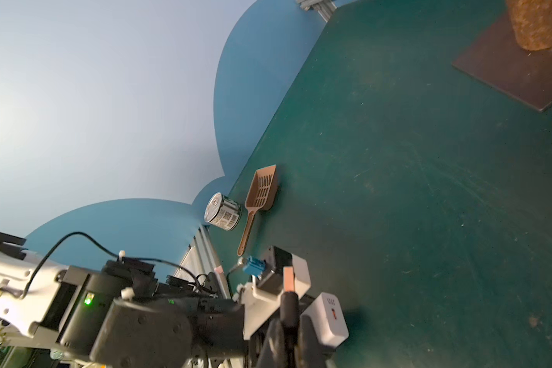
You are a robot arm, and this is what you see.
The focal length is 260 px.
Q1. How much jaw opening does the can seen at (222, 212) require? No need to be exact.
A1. Around 9 centimeters.

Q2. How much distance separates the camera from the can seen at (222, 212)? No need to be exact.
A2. Around 64 centimeters.

